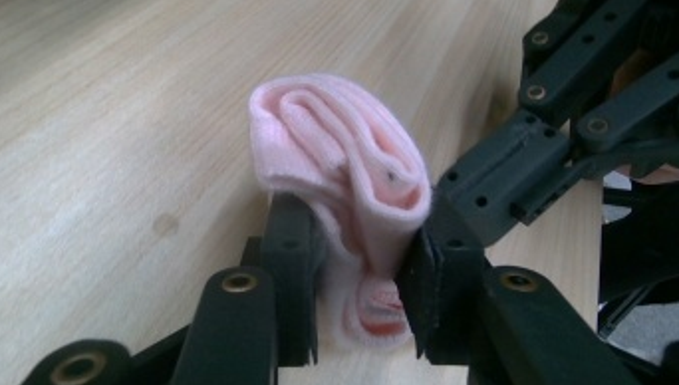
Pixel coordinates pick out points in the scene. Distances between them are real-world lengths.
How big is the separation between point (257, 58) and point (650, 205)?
1.260 ft

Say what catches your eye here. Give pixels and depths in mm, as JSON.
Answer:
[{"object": "sock", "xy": [340, 135], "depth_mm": 88}]

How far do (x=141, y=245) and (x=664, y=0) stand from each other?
16.2cm

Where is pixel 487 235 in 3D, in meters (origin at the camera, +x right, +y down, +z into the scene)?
(0.040, 0.012, 0.119)

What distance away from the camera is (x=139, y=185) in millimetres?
105

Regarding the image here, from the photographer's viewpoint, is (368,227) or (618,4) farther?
(618,4)

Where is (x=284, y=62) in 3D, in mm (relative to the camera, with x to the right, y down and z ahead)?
(-19, -45, 148)

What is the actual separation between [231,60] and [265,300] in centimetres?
9.4

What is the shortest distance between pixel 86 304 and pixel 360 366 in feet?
0.217

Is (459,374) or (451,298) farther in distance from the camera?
(459,374)

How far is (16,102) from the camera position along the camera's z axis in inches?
3.83

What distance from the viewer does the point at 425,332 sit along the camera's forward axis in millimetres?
79

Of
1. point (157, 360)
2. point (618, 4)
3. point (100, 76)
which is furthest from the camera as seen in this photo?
point (618, 4)

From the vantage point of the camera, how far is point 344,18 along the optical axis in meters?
0.175

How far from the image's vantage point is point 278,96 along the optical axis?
94 mm

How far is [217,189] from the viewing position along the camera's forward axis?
4.53 inches

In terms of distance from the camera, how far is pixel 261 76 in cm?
14.0

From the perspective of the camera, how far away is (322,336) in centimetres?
9.6
